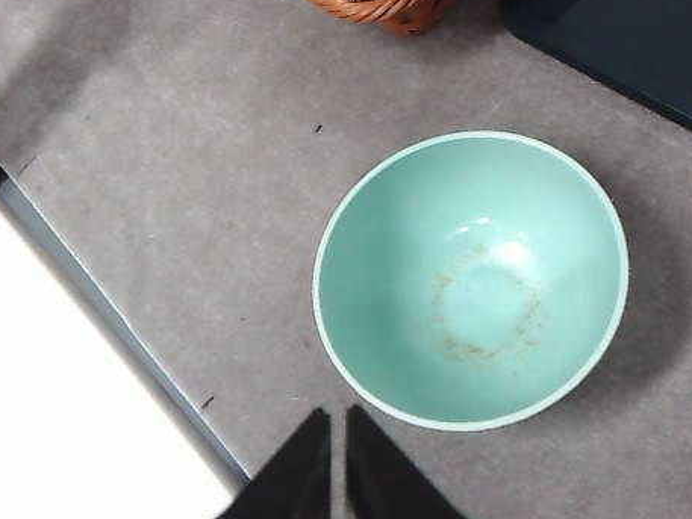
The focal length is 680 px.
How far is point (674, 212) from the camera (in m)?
0.293
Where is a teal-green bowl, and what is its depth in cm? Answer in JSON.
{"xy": [471, 274], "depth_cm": 31.2}
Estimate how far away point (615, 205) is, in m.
0.303
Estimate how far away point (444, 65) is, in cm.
35.9
